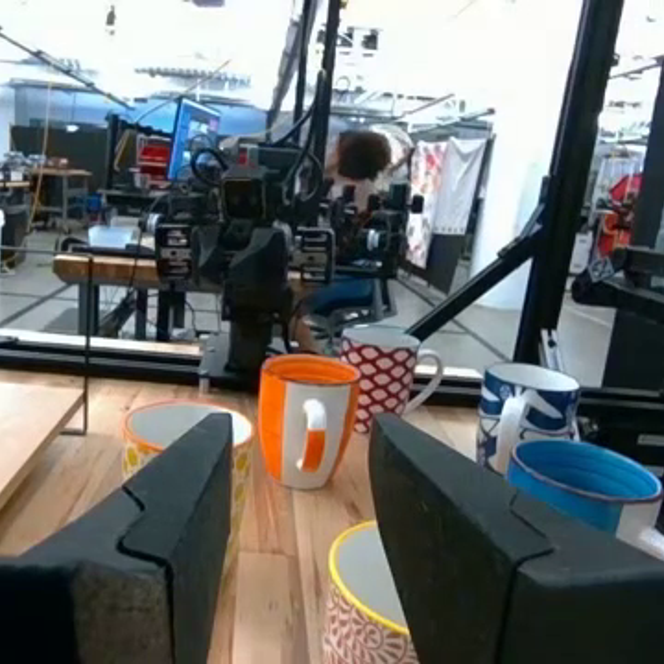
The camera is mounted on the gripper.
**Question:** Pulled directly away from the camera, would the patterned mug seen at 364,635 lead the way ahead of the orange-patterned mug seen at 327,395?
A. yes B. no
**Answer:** B

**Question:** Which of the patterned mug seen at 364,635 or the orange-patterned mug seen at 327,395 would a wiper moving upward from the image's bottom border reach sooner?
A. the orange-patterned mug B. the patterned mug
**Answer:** B

